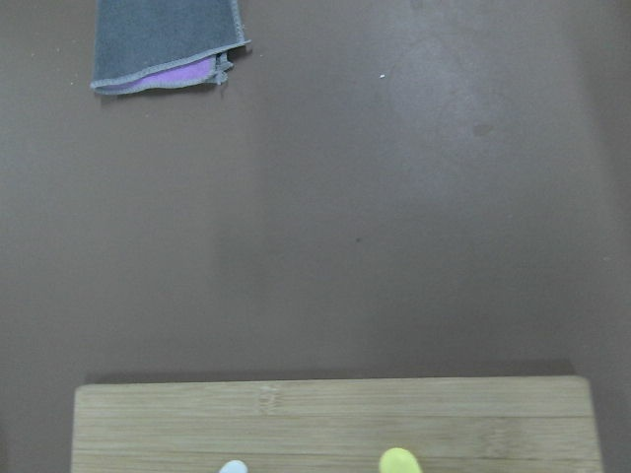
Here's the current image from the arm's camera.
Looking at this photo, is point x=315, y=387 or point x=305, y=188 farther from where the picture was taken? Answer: Point x=305, y=188
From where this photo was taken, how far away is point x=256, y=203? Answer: 13.3 inches
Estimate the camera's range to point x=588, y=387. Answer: 10.1 inches
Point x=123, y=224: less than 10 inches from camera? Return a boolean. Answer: False
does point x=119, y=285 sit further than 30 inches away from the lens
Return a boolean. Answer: False
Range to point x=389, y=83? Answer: 13.1 inches
